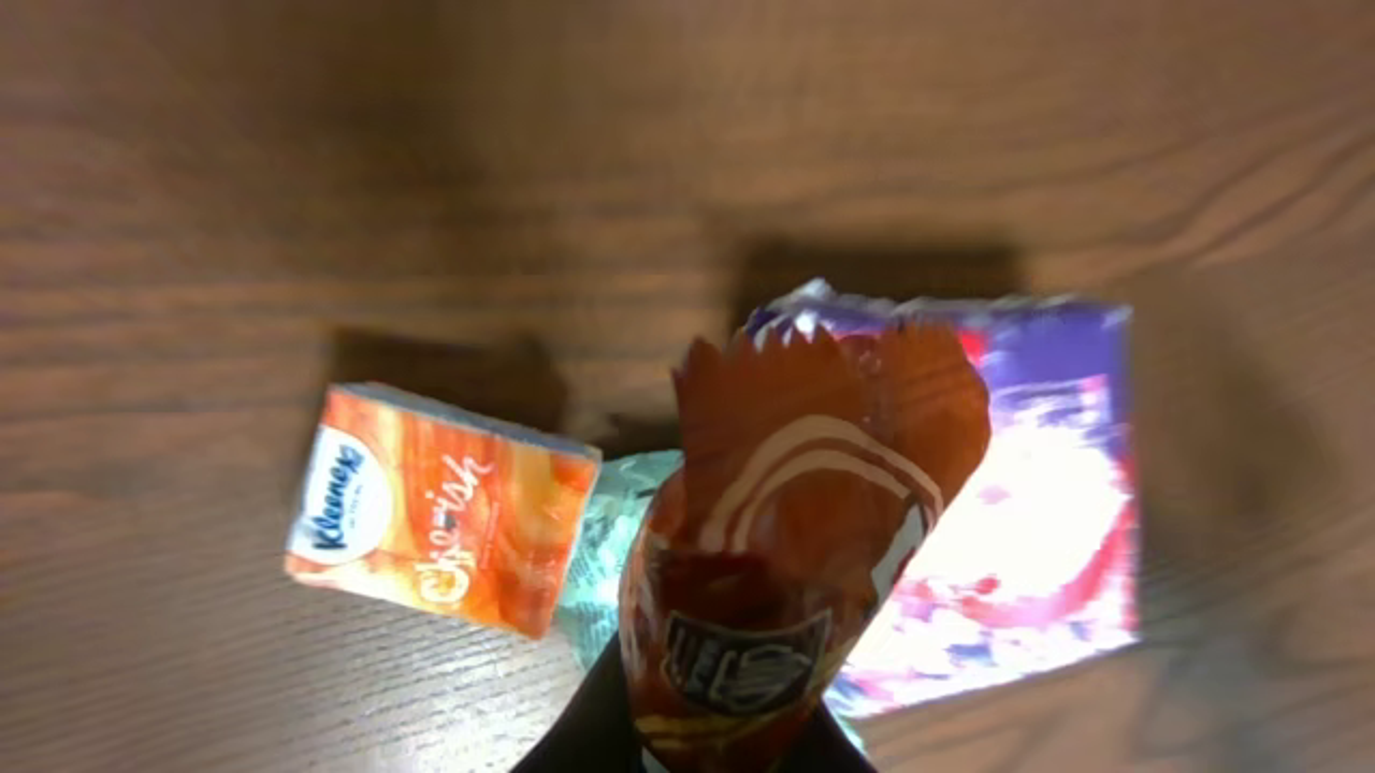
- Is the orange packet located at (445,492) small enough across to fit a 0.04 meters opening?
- Nope
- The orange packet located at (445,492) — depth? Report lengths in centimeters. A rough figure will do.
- 18 centimeters
